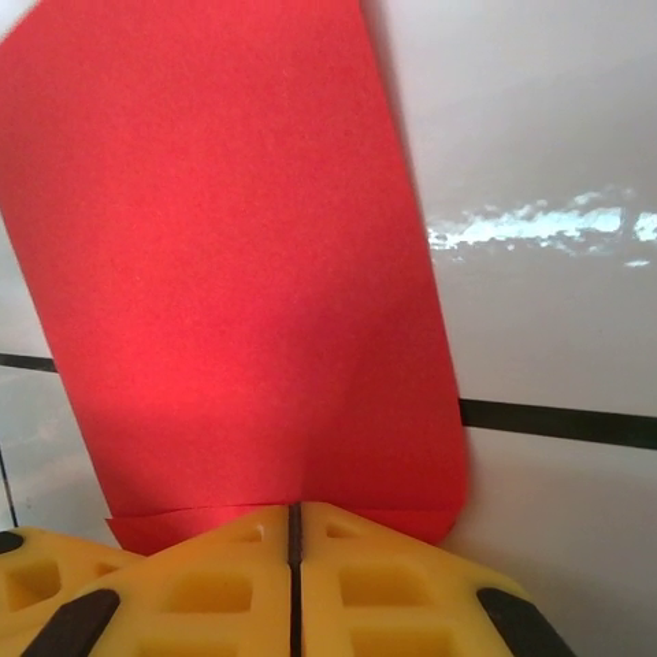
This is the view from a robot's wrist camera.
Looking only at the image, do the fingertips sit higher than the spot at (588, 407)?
no
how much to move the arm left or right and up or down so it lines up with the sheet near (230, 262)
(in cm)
1.1 cm left; 4.2 cm up
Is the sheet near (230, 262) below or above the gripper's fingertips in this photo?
above
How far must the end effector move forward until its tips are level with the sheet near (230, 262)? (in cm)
2.0 cm
